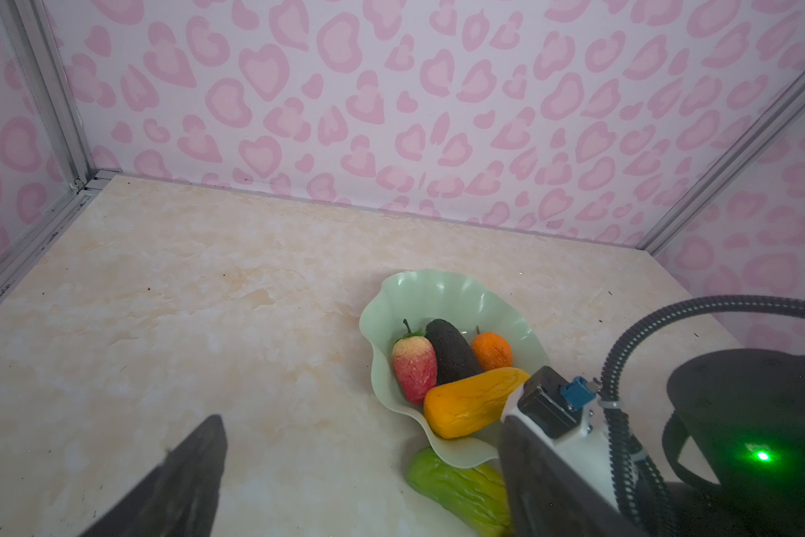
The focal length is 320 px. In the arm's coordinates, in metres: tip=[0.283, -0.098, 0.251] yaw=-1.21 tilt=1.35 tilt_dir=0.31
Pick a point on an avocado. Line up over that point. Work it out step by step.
Avocado: at (451, 352)
Going straight down, the gripper lands: below the picture
Error right in the picture ≈ 0.155 m
Error up in the picture ≈ 0.173 m
Picture right, in the arm's axes = (cos(yaw), sin(yaw)) = (cos(-1.21), sin(-1.21)) = (0.353, -0.936)
Picture up, in the arm's axes = (-sin(yaw), cos(yaw)) = (0.936, 0.353)
Move = error right × picture right + error up × picture up = 0.155 × (0.353, -0.936) + 0.173 × (0.936, 0.353) = (0.217, -0.084) m
New position = tip + move = (0.283, -0.098) + (0.217, -0.084) = (0.500, -0.182) m
Length of the move = √(0.217² + (-0.084)²) = 0.233 m
Lined up before moving (within 0.02 m)? 0.233 ≥ 0.02, so no
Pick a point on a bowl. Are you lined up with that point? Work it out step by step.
Bowl: at (434, 287)
Going straight down, the gripper lands: below the picture
Error right in the picture ≈ 0.151 m
Error up in the picture ≈ 0.264 m
Picture right, in the arm's axes = (cos(yaw), sin(yaw)) = (cos(-1.21), sin(-1.21)) = (0.353, -0.936)
Picture up, in the arm's axes = (-sin(yaw), cos(yaw)) = (0.936, 0.353)
Move = error right × picture right + error up × picture up = 0.151 × (0.353, -0.936) + 0.264 × (0.936, 0.353) = (0.300, -0.048) m
New position = tip + move = (0.283, -0.098) + (0.300, -0.048) = (0.583, -0.146) m
Length of the move = √(0.300² + (-0.048)²) = 0.304 m
Lined up (within 0.02 m)? 0.304 ≥ 0.02, so no
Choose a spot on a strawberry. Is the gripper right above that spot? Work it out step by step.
Strawberry: at (412, 368)
Going straight down, the gripper lands: below the picture
Error right in the picture ≈ 0.109 m
Error up in the picture ≈ 0.153 m
Picture right, in the arm's axes = (cos(yaw), sin(yaw)) = (cos(-1.21), sin(-1.21)) = (0.353, -0.936)
Picture up, in the arm's axes = (-sin(yaw), cos(yaw)) = (0.936, 0.353)
Move = error right × picture right + error up × picture up = 0.109 × (0.353, -0.936) + 0.153 × (0.936, 0.353) = (0.182, -0.048) m
New position = tip + move = (0.283, -0.098) + (0.182, -0.048) = (0.465, -0.146) m
Length of the move = √(0.182² + (-0.048)²) = 0.188 m
Lined up (within 0.02 m)? 0.188 ≥ 0.02, so no
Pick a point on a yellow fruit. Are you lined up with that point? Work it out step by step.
Yellow fruit: at (472, 399)
Going straight down, the gripper lands: below the picture
Error right in the picture ≈ 0.159 m
Error up in the picture ≈ 0.114 m
Picture right, in the arm's axes = (cos(yaw), sin(yaw)) = (cos(-1.21), sin(-1.21)) = (0.353, -0.936)
Picture up, in the arm's axes = (-sin(yaw), cos(yaw)) = (0.936, 0.353)
Move = error right × picture right + error up × picture up = 0.159 × (0.353, -0.936) + 0.114 × (0.936, 0.353) = (0.163, -0.109) m
New position = tip + move = (0.283, -0.098) + (0.163, -0.109) = (0.446, -0.207) m
Length of the move = √(0.163² + (-0.109)²) = 0.196 m
Lined up (within 0.02 m)? 0.196 ≥ 0.02, so no
